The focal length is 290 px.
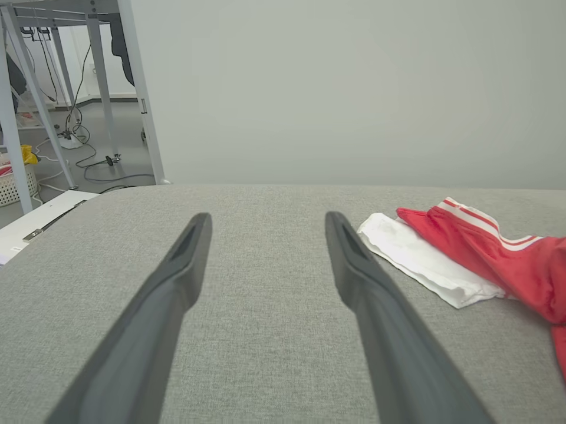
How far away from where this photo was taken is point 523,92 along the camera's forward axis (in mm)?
588

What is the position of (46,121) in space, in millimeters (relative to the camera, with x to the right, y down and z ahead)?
(-973, -374, 1063)

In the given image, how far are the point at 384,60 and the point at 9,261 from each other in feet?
2.296

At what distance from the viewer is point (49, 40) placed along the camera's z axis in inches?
76.05

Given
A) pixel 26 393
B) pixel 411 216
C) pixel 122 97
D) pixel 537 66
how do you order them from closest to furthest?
pixel 26 393, pixel 411 216, pixel 537 66, pixel 122 97

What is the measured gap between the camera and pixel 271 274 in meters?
0.292

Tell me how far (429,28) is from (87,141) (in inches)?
78.71

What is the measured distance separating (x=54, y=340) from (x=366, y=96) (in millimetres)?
641

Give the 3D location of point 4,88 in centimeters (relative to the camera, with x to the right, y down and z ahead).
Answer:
(-83.7, -37.2, 74.7)

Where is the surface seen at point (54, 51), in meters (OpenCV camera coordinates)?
(-1.811, -1.280, 2.018)

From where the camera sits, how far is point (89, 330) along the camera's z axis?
0.765 ft

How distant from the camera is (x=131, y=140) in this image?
179.0 centimetres

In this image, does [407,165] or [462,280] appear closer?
[462,280]

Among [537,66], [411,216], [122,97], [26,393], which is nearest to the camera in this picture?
[26,393]

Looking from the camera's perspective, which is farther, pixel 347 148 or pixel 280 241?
pixel 347 148

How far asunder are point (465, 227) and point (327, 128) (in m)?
0.420

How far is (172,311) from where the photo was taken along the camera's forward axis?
0.069m

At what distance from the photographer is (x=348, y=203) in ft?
1.375

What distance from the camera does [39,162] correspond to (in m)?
1.427

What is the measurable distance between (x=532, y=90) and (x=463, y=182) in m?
0.220

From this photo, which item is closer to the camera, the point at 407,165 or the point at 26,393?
the point at 26,393

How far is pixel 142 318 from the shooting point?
0.204 feet

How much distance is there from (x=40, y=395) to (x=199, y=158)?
58.9cm
